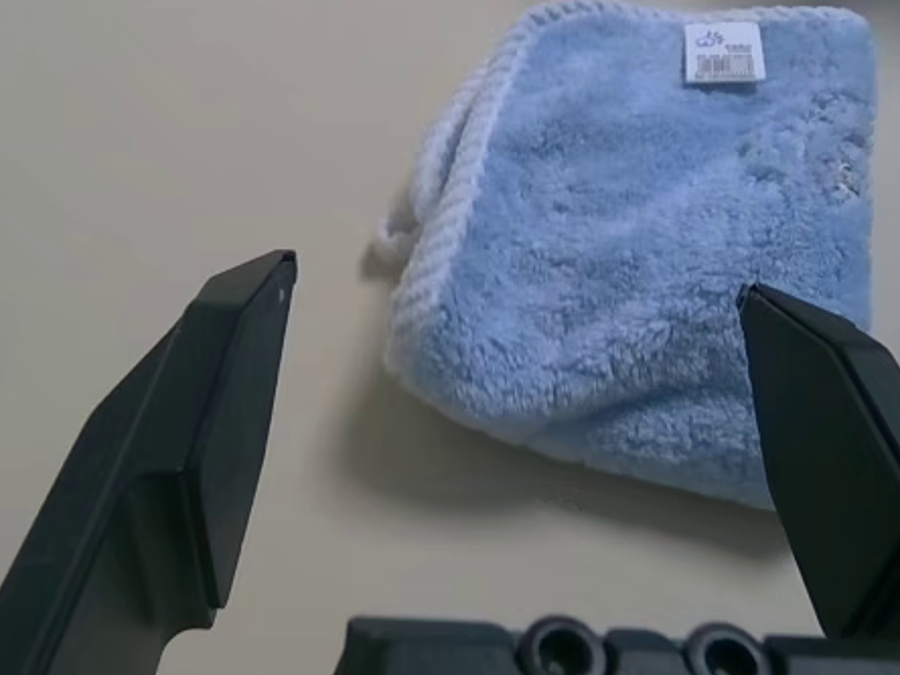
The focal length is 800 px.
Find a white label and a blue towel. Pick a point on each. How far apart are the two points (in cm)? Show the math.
White label: pixel (724, 51), depth ~ 27.4 cm
Blue towel: pixel (594, 203), depth ~ 24.4 cm
Difference in the image plane ~ 7.4 cm
Depth difference = 27.4 - 24.4 = 3.0 cm
Total distance = sqrt(difference in the image plane**2 + depth difference**2) = sqrt(7.4**2 + 3.0**2) = 8.0 cm
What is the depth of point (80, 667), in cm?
6.7
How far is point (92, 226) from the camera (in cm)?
26.4
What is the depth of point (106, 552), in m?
0.072
